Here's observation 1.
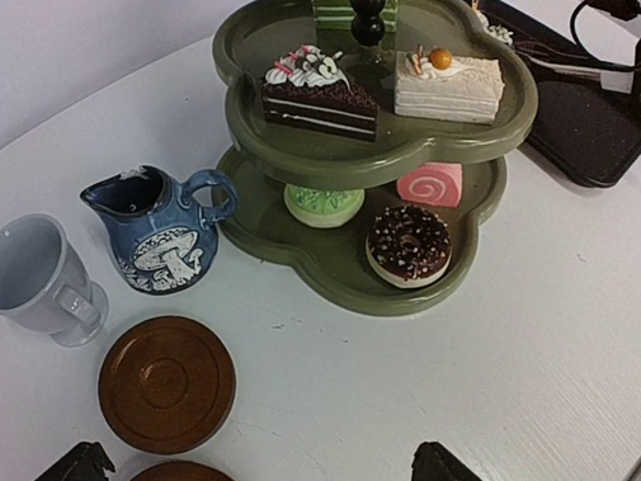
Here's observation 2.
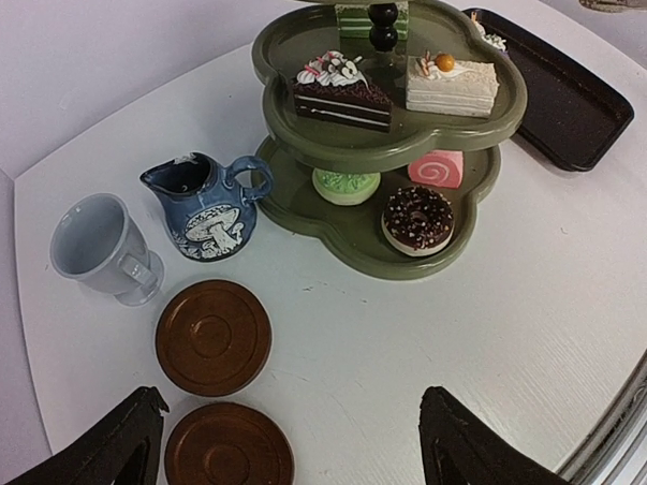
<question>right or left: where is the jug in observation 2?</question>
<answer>Left</answer>
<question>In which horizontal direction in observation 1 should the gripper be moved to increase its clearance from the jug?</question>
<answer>Right</answer>
